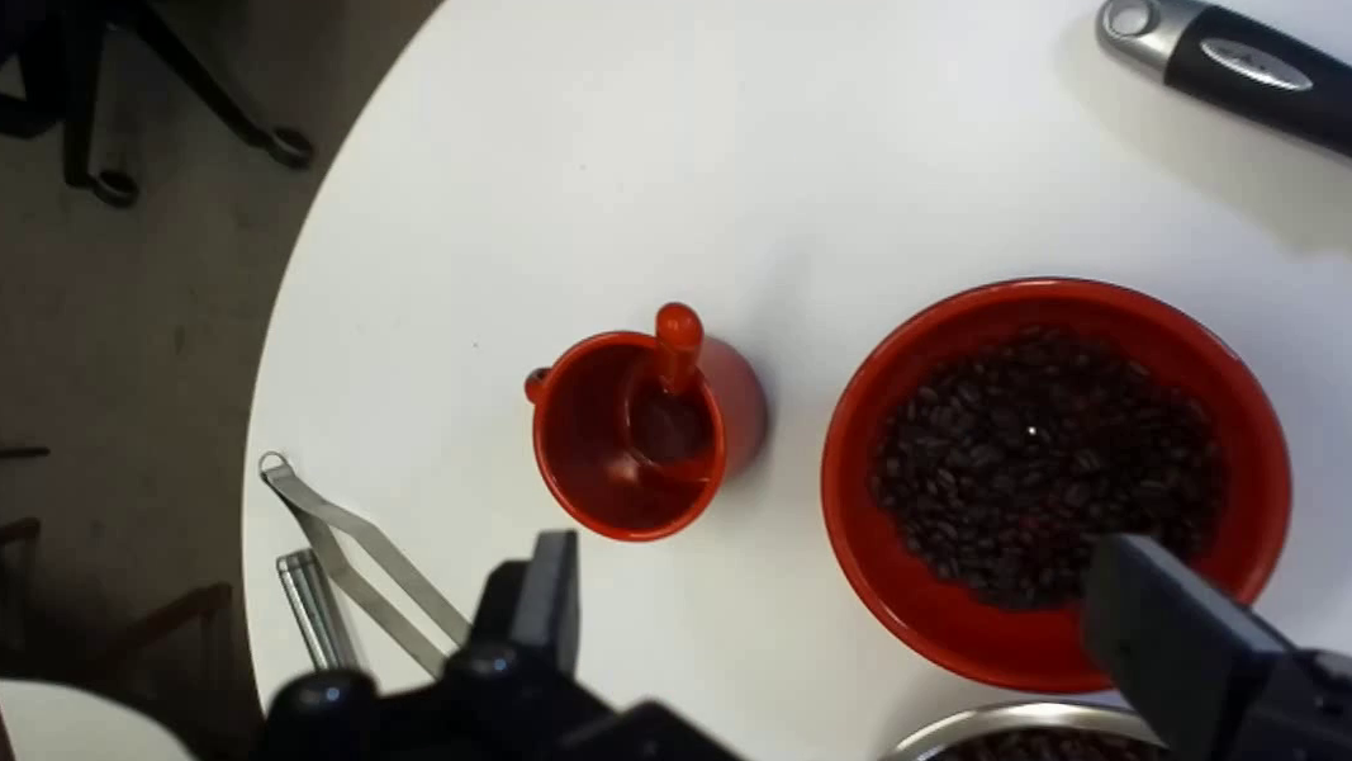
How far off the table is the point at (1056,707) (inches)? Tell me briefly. Relative to the table, the height of the point at (1056,707) is 0.7 inches.
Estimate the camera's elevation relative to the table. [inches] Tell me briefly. The camera is 17.1 inches above the table.
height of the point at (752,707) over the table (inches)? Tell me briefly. Relative to the table, the height of the point at (752,707) is 0.0 inches.
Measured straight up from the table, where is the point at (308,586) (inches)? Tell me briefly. Measured up from the table, the point at (308,586) is at 0.7 inches.
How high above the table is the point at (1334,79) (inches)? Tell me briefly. The point at (1334,79) is 1.0 inches above the table.
